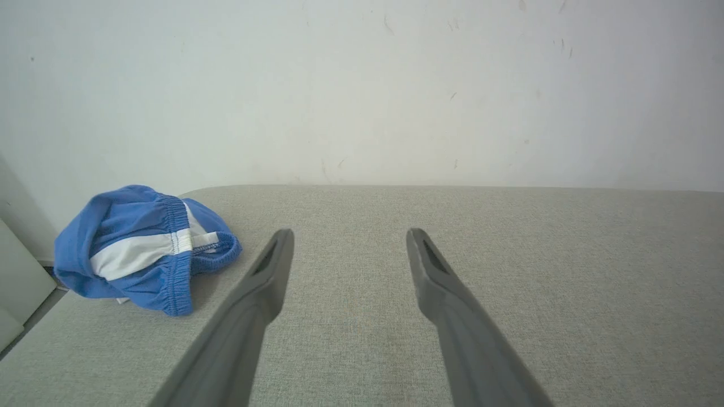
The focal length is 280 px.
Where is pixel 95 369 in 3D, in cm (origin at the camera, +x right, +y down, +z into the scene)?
(-21.2, 13.9, 21.2)

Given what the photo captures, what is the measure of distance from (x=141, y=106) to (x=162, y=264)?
429 millimetres

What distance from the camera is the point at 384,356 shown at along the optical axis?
0.21 meters

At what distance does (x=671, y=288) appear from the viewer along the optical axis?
0.25m

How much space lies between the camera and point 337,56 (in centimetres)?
45.9

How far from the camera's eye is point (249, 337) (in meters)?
0.07

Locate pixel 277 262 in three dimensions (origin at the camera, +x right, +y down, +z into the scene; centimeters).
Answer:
(-2.5, 2.0, 8.5)

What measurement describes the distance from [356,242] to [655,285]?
0.30 m

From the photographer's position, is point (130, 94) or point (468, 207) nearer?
point (468, 207)

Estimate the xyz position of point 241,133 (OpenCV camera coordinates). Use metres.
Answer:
(-0.230, -0.122, 0.540)

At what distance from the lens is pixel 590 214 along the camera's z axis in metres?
0.37

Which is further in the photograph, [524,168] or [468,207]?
[524,168]

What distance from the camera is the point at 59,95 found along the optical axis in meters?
0.51

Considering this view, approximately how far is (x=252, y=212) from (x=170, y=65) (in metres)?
0.32

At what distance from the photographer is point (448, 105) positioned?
493 millimetres

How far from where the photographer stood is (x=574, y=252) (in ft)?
0.97

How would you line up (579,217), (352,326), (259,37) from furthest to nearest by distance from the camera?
(259,37) → (579,217) → (352,326)

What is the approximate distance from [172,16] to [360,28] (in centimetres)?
30.1

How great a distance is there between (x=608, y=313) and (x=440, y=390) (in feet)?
0.54

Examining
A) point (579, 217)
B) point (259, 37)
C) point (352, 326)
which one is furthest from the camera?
point (259, 37)

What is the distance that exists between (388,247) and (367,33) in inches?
13.39

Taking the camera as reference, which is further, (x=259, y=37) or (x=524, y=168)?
(x=524, y=168)

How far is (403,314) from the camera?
9.27 inches
